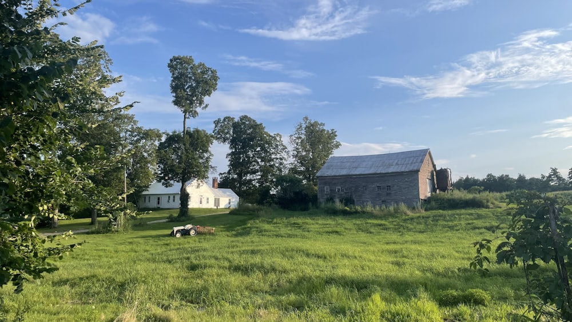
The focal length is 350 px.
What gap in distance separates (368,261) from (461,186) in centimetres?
5237

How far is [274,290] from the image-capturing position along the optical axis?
910 cm

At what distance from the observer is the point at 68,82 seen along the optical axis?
416 centimetres

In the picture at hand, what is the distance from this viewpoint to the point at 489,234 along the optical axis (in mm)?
18141

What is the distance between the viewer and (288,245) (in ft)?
54.5

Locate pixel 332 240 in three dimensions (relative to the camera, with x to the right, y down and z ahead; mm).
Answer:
(2539, 4384, 19406)

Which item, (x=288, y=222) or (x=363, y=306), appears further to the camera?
(x=288, y=222)

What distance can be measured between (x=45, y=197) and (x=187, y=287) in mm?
6110

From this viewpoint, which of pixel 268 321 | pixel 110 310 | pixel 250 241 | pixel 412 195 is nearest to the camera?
pixel 268 321

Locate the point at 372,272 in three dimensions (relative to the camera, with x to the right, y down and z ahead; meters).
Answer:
(2.55, 3.30, 10.42)

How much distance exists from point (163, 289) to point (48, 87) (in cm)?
722

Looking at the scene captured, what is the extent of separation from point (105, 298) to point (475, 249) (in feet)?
43.6

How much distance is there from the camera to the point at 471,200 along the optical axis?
106ft

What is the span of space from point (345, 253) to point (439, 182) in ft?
105

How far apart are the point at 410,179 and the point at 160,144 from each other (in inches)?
1094

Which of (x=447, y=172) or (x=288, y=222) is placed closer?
(x=288, y=222)

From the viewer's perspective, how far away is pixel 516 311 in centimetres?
626

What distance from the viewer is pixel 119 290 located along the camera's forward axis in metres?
9.24

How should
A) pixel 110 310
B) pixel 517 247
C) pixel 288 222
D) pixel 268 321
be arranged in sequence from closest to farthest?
pixel 517 247 < pixel 268 321 < pixel 110 310 < pixel 288 222

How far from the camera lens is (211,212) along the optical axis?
50.6m

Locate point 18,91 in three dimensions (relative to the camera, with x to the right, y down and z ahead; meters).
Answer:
(-2.09, -0.54, 2.75)

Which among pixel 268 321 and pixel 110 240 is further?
pixel 110 240

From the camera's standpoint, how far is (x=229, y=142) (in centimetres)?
6831
